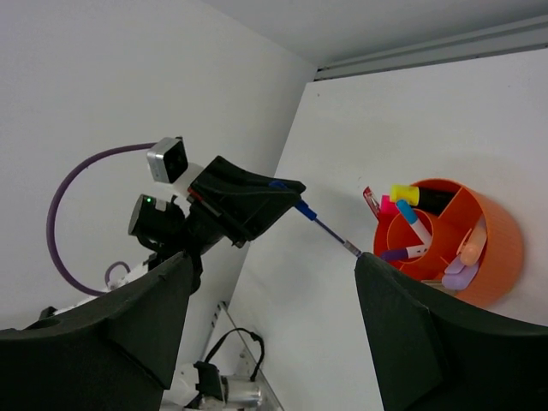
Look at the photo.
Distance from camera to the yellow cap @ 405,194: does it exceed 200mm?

yes

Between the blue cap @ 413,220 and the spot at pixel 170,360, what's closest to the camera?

the spot at pixel 170,360

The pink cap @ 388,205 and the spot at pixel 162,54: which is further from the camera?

the spot at pixel 162,54

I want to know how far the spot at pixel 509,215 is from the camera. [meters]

0.393m

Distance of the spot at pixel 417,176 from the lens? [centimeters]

53.1cm

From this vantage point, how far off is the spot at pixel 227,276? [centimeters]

107.5cm

